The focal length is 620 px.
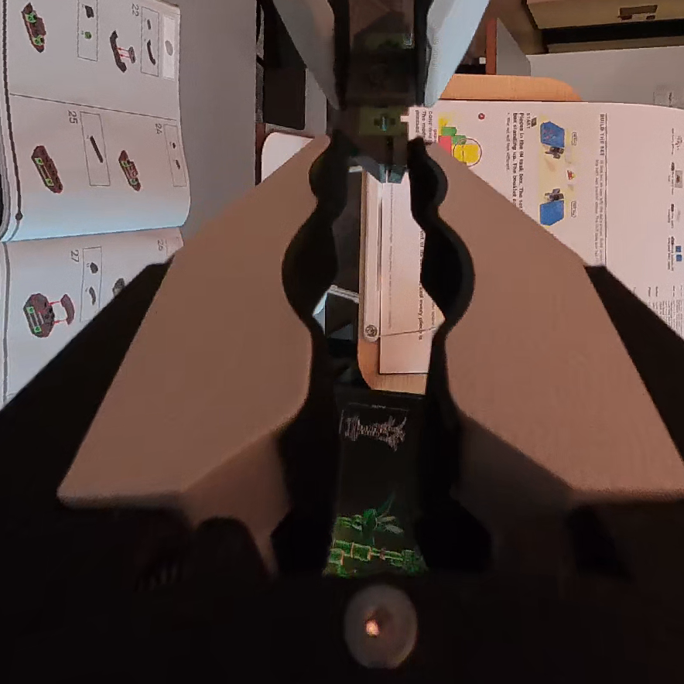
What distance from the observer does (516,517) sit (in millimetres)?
74

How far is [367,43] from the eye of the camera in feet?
0.454

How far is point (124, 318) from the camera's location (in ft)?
0.293

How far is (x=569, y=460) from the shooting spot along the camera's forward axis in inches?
2.76

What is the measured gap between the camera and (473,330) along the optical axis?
84mm

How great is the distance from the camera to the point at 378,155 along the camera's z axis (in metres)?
0.135

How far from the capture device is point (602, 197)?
0.609 metres

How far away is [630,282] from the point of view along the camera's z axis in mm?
630

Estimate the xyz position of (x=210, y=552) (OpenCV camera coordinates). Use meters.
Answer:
(-0.012, 0.018, 0.066)

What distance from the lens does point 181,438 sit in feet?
0.248
